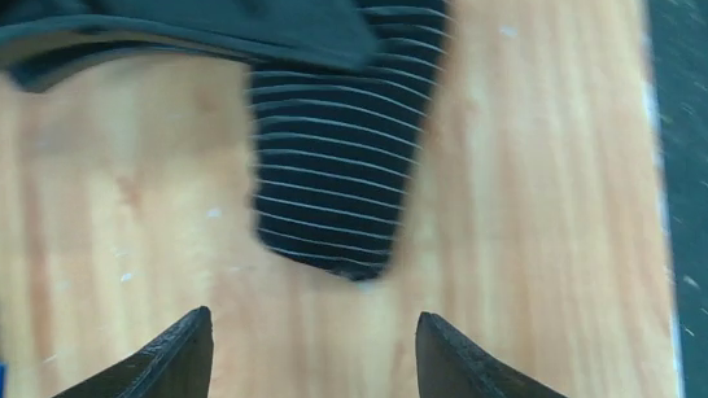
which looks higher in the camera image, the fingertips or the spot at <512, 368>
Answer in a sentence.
The fingertips are higher in the camera image.
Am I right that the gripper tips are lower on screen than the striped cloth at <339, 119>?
Yes.
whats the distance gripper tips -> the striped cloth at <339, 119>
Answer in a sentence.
From the end effector fingertips to the striped cloth at <339, 119> it is 6.5cm.
